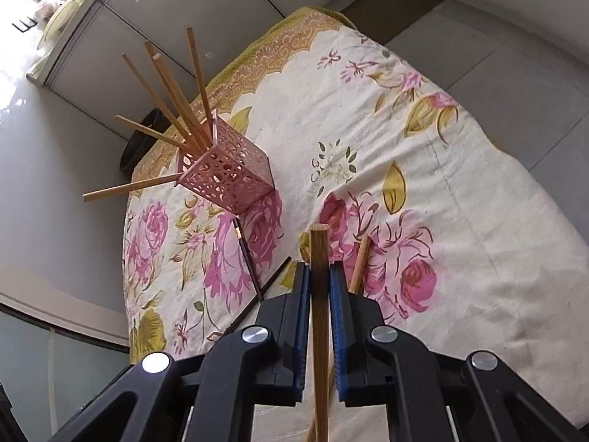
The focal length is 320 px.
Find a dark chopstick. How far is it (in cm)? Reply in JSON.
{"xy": [243, 314], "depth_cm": 32.5}
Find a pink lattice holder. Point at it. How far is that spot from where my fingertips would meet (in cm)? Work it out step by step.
Where the fingertips would meet: pixel (322, 283), depth ≈ 12.9 cm
Pink lattice holder: pixel (231, 173), depth ≈ 35.8 cm
Forward = object depth - fingertip depth = 35.8 - 12.9 = 22.9 cm
Right of the fingertips ≈ -10.2 cm
Down from the fingertips ≈ -6.1 cm
Total distance = sqrt(forward^2 + right^2 + down^2) = sqrt(22.9^2 + (-10.2)^2 + (-6.1)^2) = 25.8 cm
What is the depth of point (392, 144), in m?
0.312
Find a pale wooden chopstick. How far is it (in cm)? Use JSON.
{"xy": [191, 35], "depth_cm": 31.1}
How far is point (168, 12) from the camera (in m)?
0.901
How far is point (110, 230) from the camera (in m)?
0.834
